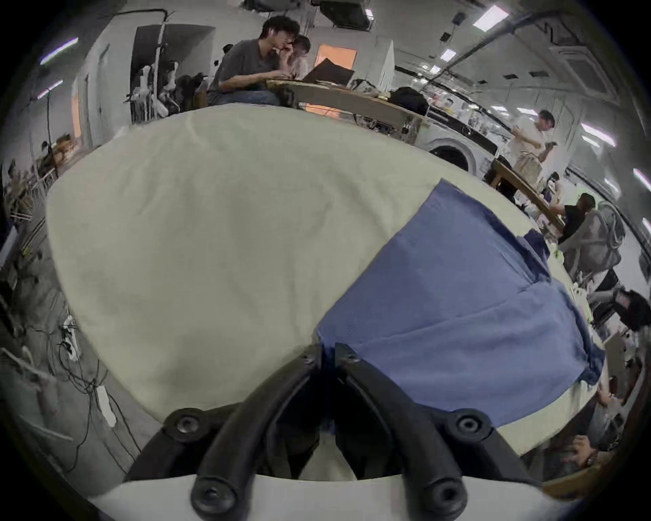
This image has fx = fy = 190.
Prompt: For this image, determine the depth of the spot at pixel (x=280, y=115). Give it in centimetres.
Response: 52.3 centimetres.

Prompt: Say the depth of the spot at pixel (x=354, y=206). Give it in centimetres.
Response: 19.8 centimetres.

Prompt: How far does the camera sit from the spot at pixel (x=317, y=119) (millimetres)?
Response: 583 millimetres.

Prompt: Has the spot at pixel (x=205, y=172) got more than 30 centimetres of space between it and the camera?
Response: No.

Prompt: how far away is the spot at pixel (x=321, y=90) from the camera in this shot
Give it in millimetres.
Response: 835 millimetres.

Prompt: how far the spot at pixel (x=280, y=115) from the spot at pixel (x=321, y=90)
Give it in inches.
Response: 23.7 inches.

